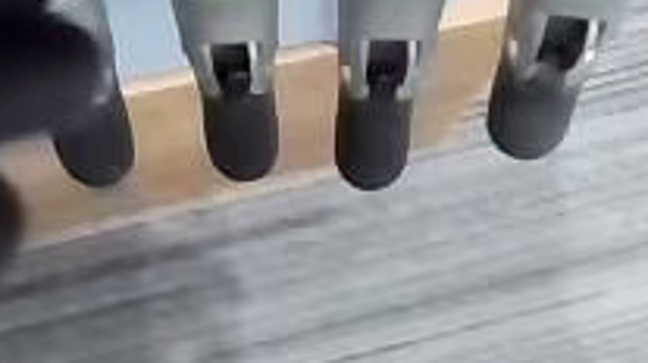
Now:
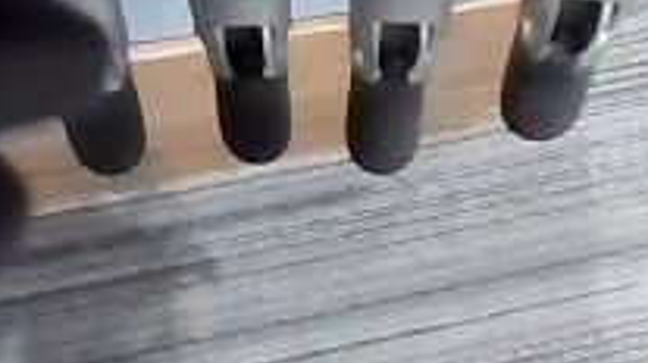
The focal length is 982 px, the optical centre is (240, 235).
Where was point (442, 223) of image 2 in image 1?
[416, 239]
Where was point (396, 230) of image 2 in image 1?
[370, 247]
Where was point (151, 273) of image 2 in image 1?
[131, 302]
